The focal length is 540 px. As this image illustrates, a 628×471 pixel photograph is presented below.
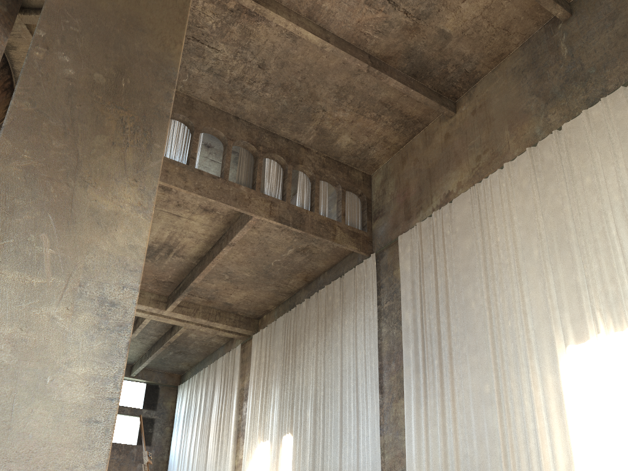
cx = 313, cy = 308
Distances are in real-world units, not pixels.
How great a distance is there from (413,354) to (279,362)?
22.4 feet

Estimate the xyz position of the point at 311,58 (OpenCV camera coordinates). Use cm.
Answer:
(-6, -575, 1240)

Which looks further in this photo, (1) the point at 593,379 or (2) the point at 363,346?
(2) the point at 363,346

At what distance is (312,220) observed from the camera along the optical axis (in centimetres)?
1430

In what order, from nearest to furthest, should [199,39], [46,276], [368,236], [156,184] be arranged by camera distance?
1. [46,276]
2. [156,184]
3. [199,39]
4. [368,236]

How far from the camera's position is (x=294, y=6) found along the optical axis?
11.2 meters

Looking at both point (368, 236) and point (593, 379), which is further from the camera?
point (368, 236)

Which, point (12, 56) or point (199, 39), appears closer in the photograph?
point (12, 56)

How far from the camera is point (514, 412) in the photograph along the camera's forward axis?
31.2 ft

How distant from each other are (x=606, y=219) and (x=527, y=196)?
189cm

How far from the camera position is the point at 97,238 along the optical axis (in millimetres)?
3794

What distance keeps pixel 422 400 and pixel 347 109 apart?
7562 mm

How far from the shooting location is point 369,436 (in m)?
12.9

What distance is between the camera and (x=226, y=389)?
21693mm

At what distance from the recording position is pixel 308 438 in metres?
15.4

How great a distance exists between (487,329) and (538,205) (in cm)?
253

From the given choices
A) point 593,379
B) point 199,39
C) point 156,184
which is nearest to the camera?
point 156,184

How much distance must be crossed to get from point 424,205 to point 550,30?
14.8 ft

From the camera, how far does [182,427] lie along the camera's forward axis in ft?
83.0

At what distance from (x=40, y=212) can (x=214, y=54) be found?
33.3 feet

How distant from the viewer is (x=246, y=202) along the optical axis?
13.3 metres

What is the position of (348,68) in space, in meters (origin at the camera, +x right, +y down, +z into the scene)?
(0.80, -5.61, 12.63)

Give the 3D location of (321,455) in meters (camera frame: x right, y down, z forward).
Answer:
(0.19, 3.97, 14.55)
